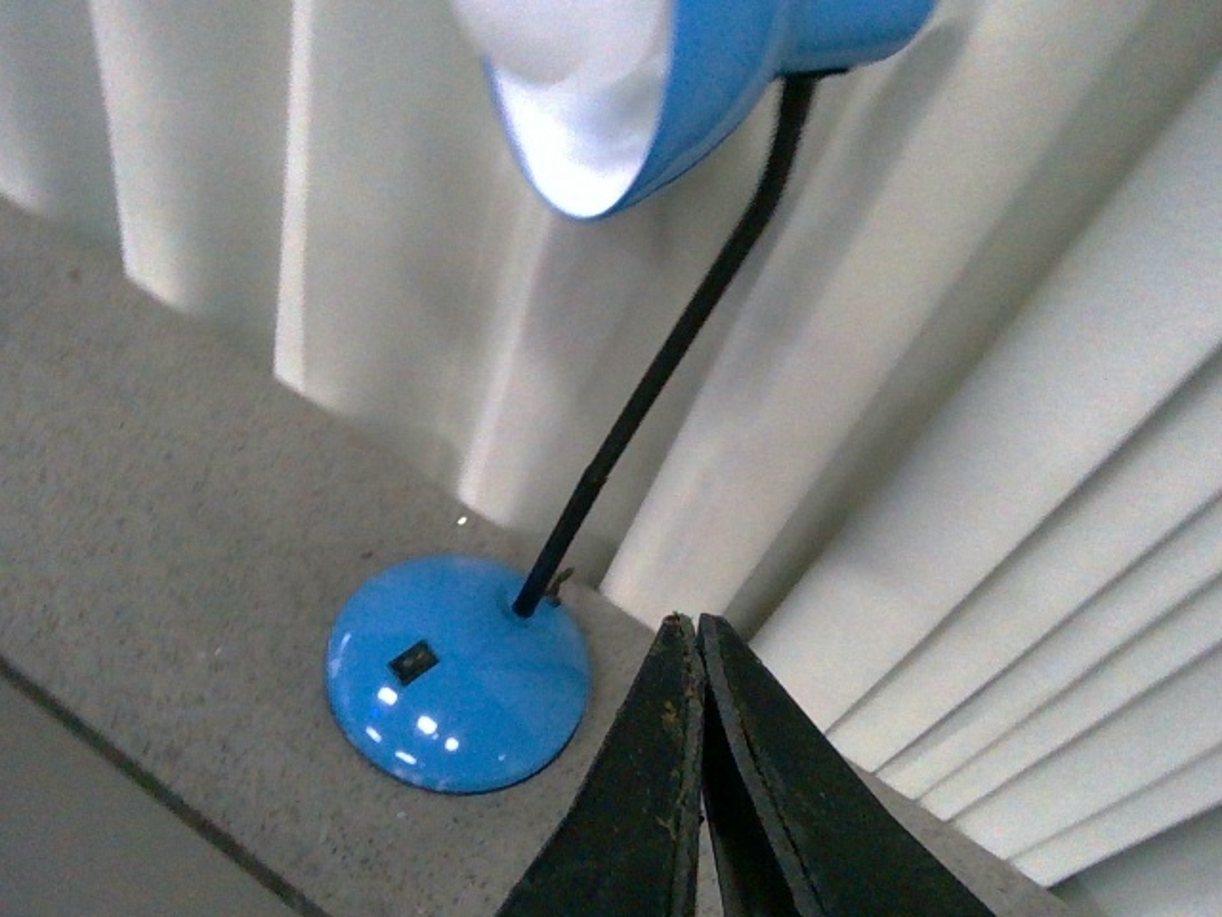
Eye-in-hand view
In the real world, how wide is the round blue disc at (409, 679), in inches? 5 inches
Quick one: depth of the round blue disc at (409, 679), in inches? 14 inches
